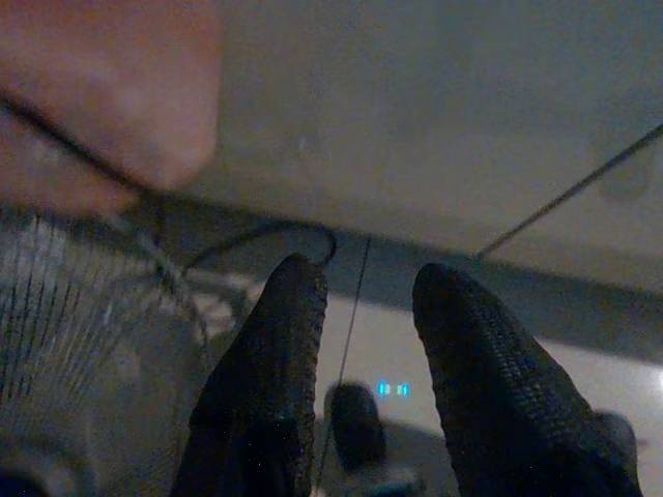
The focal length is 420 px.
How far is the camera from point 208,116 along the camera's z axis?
0.178 m

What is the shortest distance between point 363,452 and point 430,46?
53.4 centimetres

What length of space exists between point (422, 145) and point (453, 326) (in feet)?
0.889

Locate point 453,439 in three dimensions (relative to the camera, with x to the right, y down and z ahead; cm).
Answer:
(2.0, 3.1, 7.1)

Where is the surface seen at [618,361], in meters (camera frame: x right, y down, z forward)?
(0.396, 0.151, 0.587)

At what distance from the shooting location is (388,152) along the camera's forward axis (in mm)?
349

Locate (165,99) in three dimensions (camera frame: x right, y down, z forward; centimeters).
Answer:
(-6.2, -5.6, 15.1)

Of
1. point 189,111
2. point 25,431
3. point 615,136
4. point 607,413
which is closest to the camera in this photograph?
point 189,111

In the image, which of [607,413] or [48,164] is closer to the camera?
[48,164]

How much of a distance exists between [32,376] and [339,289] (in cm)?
38.2

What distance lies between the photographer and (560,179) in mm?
329

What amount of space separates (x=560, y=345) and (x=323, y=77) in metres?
0.524

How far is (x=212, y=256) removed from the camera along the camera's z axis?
62.8 cm

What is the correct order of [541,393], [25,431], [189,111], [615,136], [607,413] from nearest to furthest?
[541,393] < [189,111] < [615,136] < [25,431] < [607,413]

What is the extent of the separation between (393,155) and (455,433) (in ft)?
1.001

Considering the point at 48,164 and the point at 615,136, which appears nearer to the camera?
the point at 48,164

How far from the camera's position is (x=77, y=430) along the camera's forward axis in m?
0.352

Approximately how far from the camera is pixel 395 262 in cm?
63.1

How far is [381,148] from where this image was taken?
13.53 inches

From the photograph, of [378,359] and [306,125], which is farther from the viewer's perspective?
[378,359]

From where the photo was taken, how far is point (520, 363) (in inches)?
2.52

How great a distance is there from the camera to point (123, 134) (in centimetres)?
16.0

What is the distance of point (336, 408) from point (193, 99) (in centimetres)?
52.8
